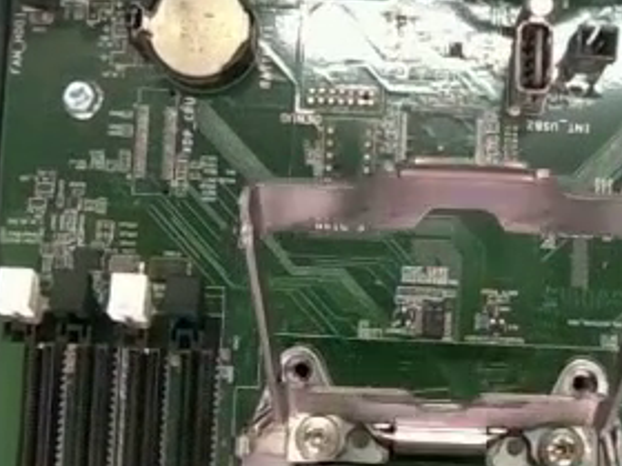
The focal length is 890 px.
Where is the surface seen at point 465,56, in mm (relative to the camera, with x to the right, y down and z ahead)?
(31, -36, 178)

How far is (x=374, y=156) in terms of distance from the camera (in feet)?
0.583

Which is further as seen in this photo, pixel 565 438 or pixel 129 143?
pixel 129 143

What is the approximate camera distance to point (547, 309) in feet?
0.558

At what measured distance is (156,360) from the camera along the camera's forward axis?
174 mm

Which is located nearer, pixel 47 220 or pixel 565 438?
pixel 565 438

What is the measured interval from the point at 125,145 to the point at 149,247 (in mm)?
21

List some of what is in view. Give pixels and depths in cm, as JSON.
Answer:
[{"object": "cover", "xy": [460, 203], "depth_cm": 16.9}, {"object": "board", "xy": [369, 54], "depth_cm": 18.0}]

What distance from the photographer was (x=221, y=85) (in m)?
0.181

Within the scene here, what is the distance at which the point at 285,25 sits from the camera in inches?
7.20

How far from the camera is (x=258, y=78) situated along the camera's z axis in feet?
0.597

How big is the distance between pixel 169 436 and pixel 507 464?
0.066 metres

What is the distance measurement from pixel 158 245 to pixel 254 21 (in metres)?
0.049

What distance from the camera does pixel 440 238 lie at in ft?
0.572

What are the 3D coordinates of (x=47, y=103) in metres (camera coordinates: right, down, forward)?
(-0.052, -0.026, 0.186)

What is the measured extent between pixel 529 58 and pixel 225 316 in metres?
0.077

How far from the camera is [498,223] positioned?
174 mm
